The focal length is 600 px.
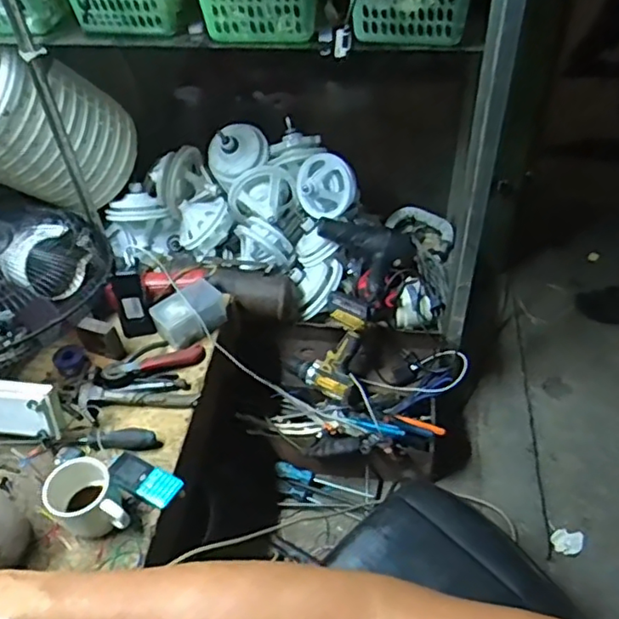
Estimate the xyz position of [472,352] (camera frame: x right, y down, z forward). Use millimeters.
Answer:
(421, 111, 1534)

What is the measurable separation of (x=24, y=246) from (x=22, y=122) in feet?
0.86

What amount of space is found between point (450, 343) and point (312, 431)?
36.4 cm

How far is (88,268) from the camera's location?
3.894 feet

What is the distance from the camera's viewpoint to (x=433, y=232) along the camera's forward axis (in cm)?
159.8

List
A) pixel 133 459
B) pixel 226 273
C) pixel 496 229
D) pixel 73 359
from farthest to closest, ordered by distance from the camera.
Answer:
pixel 496 229 → pixel 226 273 → pixel 73 359 → pixel 133 459

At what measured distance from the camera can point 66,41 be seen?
1046 mm

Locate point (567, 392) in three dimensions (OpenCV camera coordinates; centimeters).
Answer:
(63.7, 20.5, 145.0)

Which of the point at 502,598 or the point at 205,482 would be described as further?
the point at 205,482

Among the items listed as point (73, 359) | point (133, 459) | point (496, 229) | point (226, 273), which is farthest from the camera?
point (496, 229)

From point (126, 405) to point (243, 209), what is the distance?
57.3 centimetres

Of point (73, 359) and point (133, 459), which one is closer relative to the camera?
point (133, 459)

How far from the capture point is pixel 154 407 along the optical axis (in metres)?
1.07

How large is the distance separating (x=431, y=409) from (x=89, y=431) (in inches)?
27.46

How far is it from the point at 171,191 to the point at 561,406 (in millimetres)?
1059

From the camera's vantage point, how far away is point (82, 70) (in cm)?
162.5

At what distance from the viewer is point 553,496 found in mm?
1271

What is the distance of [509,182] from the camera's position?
1.57 meters

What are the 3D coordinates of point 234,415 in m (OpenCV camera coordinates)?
(-0.167, 0.237, 1.338)

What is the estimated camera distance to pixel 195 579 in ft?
1.23

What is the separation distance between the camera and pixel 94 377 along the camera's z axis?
1.09 m

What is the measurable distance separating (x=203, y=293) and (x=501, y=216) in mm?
879
